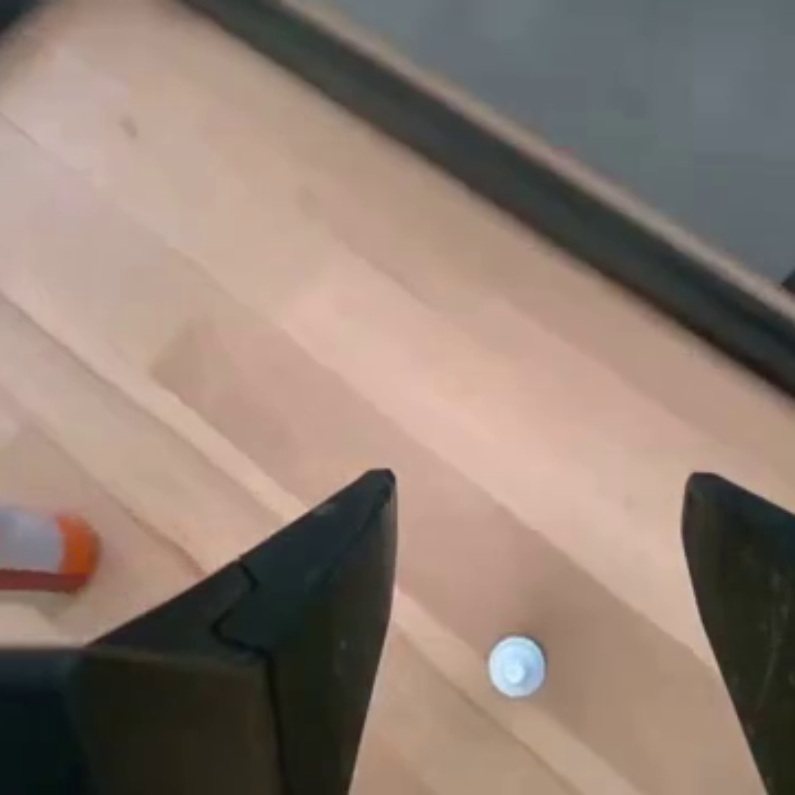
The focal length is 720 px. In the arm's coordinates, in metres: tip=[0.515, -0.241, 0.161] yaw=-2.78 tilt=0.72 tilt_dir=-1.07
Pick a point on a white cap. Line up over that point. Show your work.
White cap: at (517, 659)
Going straight down, the gripper lands at: (566, 598)
Offset right in the picture ≈ -0.017 m
Offset up in the picture ≈ -0.020 m
Picture right, in the arm's axes = (cos(yaw), sin(yaw)) = (cos(-2.78), sin(-2.78)) = (-0.935, -0.354)
Picture up, in the arm's axes = (-sin(yaw), cos(yaw)) = (0.354, -0.935)
Move = offset right × picture right + offset up × picture up = -0.017 × (-0.935, -0.354) + (-0.020) × (0.354, -0.935) = (0.009, 0.025) m
Goal = tip + move = (0.515, -0.241) + (0.009, 0.025) = (0.524, -0.216) m
Length of the move = √(0.009² + 0.025²) = 0.027 m
Lined up before the move (within 0.02 m)? 0.027 ≥ 0.02, so no
